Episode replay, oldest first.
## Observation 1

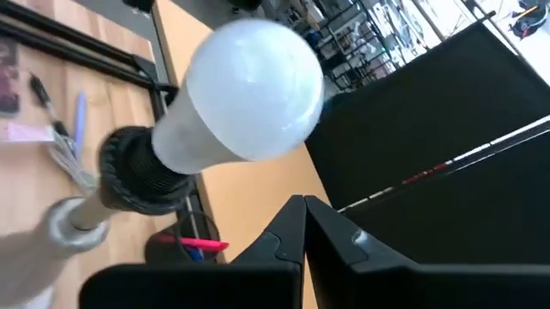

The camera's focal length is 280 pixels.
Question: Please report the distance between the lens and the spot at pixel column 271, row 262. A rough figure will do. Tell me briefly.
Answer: Somewhere near 6 centimeters.

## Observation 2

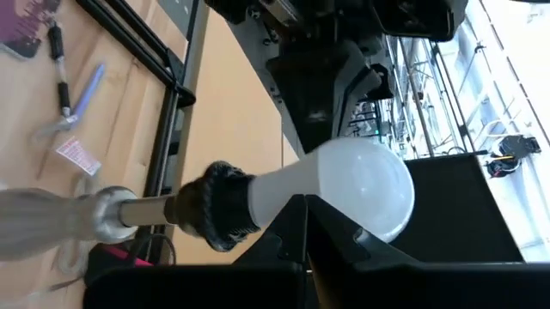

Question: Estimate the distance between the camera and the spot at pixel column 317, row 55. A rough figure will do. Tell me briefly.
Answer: Around 17 centimeters.

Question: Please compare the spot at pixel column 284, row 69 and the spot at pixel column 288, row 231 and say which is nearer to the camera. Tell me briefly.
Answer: The spot at pixel column 288, row 231.

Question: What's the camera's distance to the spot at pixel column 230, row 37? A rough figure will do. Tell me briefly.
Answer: Maybe 101 centimeters.

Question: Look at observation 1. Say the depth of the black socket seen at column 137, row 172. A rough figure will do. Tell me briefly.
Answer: 14 centimeters from the camera.

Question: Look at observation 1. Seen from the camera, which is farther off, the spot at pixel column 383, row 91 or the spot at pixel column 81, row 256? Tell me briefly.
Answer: the spot at pixel column 383, row 91

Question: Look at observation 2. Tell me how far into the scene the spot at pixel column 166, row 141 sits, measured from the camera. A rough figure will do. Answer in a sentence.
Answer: I'd estimate 59 centimeters.

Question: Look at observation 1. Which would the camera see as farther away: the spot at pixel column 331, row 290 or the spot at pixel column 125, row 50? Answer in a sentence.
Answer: The spot at pixel column 125, row 50 is further away.

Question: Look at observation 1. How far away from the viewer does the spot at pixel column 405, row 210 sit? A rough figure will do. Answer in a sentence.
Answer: It's roughly 110 centimeters from the lens.

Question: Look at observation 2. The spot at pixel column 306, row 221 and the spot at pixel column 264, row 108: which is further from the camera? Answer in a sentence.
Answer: I think the spot at pixel column 264, row 108.

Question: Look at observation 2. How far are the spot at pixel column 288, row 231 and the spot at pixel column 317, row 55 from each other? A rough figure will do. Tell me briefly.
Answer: About 12 centimeters, straight-line.

